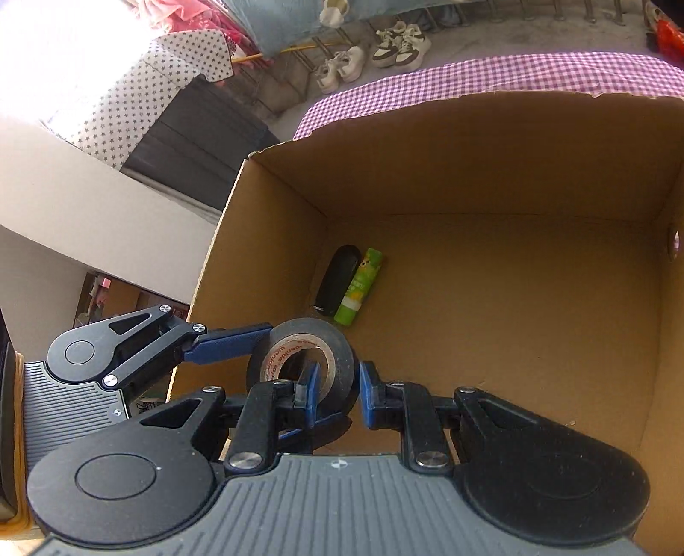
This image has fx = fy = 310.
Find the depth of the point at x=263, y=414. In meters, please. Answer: 0.076m
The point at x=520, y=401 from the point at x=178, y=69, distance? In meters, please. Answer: 1.159m
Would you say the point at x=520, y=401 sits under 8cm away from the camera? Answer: No
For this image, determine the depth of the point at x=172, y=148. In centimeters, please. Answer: 86.1cm
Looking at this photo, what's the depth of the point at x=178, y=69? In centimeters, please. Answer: 74.3cm
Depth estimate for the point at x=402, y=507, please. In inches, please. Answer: 1.7in
